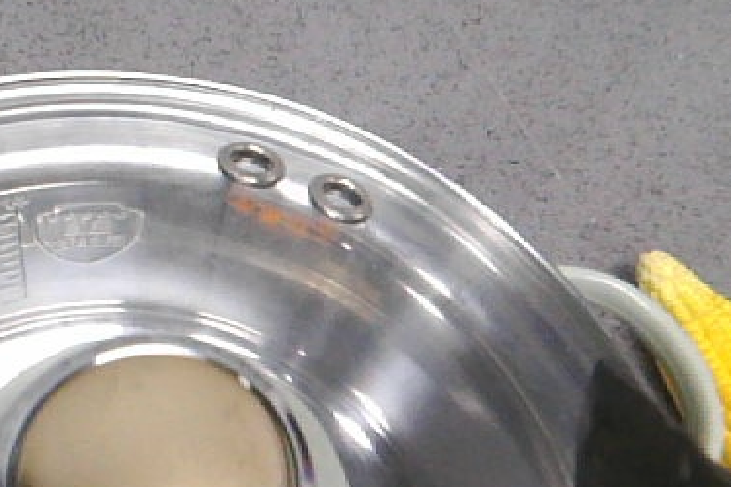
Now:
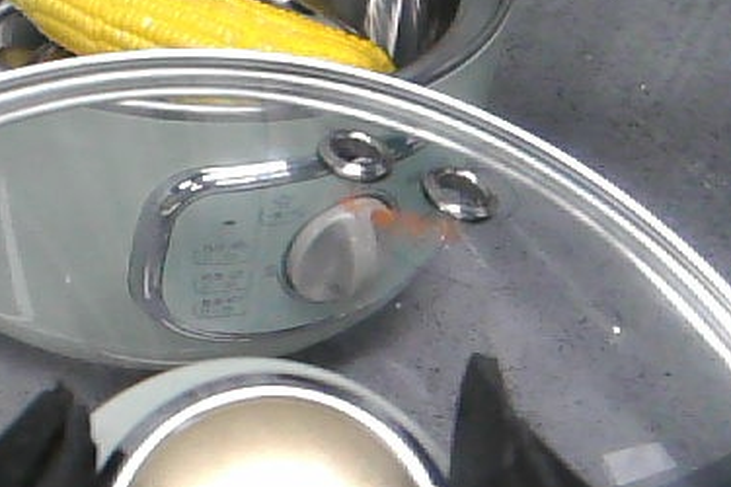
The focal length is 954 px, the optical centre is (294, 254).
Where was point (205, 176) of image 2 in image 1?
out of view
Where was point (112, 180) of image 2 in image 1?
out of view
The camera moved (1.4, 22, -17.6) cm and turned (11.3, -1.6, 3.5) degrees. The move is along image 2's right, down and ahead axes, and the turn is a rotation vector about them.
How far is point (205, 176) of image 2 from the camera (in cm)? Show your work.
Same point in image 1: out of view, so can't triangulate
Depth: about 27.7 cm
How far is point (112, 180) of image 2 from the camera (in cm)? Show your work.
Same point in image 1: out of view, so can't triangulate
Depth: about 27.9 cm
